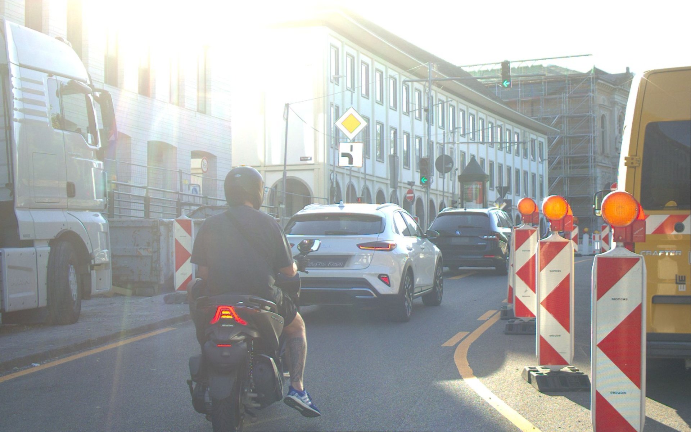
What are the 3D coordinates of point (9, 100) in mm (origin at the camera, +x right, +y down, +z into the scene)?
(-3694, -1215, 13648)

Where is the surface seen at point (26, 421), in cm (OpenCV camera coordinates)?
(-218, 144, 848)

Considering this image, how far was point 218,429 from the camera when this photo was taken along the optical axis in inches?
299

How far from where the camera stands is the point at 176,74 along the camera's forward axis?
42328 millimetres

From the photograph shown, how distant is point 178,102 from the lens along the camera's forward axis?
4257cm

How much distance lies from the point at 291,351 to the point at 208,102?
124 feet

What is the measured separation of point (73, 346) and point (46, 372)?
3.63ft

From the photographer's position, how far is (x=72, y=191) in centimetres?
1427

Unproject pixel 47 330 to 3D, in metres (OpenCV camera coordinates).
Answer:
(-3.30, 1.32, 13.77)

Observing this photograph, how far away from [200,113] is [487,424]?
36.7 meters

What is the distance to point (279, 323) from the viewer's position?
24.6 feet

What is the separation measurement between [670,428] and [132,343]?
646 centimetres

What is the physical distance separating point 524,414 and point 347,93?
174 feet

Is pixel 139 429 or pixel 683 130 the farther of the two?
pixel 683 130

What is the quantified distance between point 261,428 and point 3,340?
6.04 meters

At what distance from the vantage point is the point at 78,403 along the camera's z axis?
9.20 metres

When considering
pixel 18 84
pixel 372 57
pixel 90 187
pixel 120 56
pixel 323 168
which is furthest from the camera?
pixel 372 57

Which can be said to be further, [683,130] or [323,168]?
[323,168]

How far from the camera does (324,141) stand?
59.6 meters

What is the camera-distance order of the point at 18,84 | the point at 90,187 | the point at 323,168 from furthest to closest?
the point at 323,168
the point at 90,187
the point at 18,84

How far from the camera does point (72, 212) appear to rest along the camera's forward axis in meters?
14.3

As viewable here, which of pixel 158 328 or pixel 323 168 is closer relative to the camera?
pixel 158 328

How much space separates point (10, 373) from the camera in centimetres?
1050
